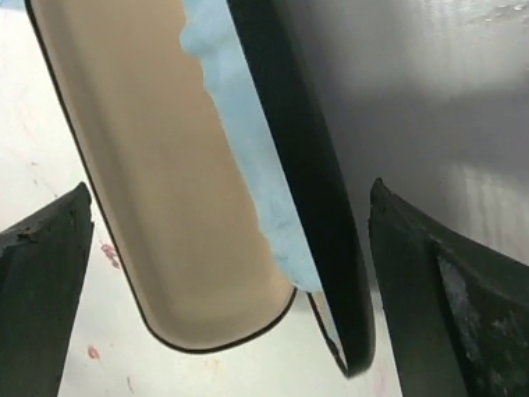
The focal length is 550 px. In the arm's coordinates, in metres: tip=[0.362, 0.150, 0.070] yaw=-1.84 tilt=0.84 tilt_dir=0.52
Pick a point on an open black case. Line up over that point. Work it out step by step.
Open black case: at (164, 197)
Where the gripper would land: (327, 149)
Error right in the picture ≈ -0.050 m
Error up in the picture ≈ -0.021 m
Picture right, in the arm's axes = (cos(yaw), sin(yaw)) = (cos(-1.84), sin(-1.84)) = (-0.266, -0.964)
Picture up, in the arm's axes = (-sin(yaw), cos(yaw)) = (0.964, -0.266)
Move = error right * picture right + error up * picture up = -0.050 * (-0.266, -0.964) + (-0.021) * (0.964, -0.266) = (-0.007, 0.054) m
New position = tip + move = (0.362, 0.150) + (-0.007, 0.054) = (0.355, 0.204) m
Length of the move = sqrt((-0.007)^2 + 0.054^2) = 0.054 m
Lined up before moving (within 0.02 m)? 0.054 >= 0.02, so no
